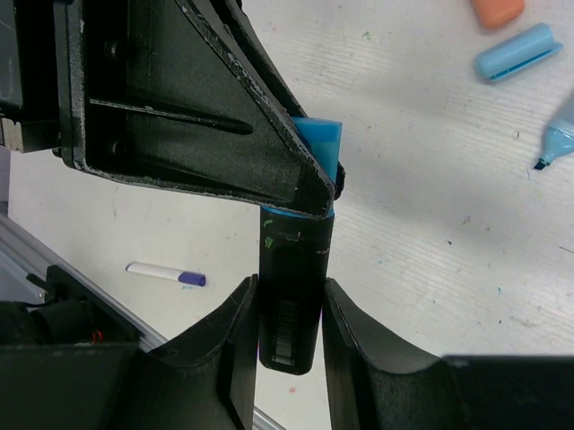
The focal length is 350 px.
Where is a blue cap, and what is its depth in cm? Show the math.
Pixel: (533, 45)
Endpoints: (510, 39), (525, 67)
Size in the image = √((525 - 510)² + (67 - 39)²) = 32 px
Actual size ≈ 2.0 cm
Depth = focal length × actual size / size in the image = 350 × 2.0 / 32 = 21.9 cm
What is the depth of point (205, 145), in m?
0.114
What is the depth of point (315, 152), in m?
0.115
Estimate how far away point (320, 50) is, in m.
0.291
